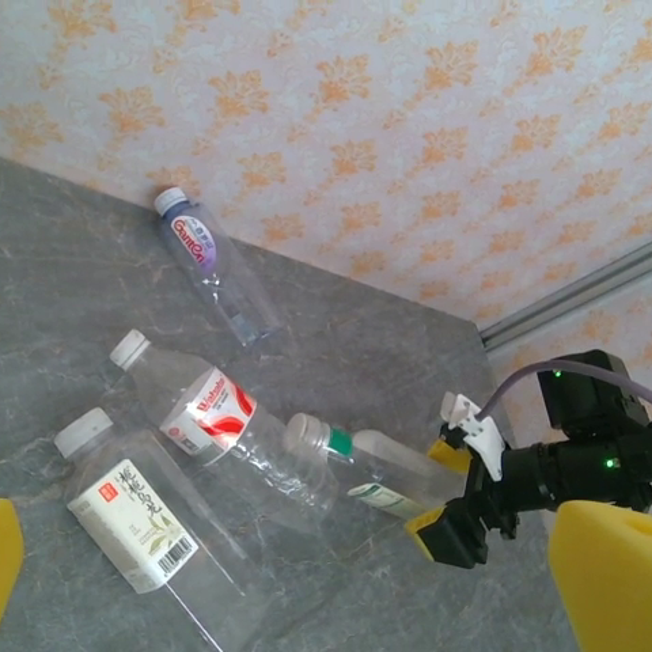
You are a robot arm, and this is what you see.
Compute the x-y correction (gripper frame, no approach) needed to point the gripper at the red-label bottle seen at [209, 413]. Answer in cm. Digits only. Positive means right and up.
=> (-5.9, -17.3)
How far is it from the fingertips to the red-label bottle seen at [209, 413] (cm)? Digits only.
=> 33.4
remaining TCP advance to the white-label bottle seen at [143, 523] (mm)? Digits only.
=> 195
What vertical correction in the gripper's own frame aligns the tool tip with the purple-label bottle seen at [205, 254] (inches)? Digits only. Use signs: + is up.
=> -3.6
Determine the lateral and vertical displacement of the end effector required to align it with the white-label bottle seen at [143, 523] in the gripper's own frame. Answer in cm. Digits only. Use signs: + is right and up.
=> (-9.5, -20.4)
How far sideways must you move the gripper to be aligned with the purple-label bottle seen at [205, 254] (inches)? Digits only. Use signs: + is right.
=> -3.0
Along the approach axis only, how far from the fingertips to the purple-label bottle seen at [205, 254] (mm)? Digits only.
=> 427
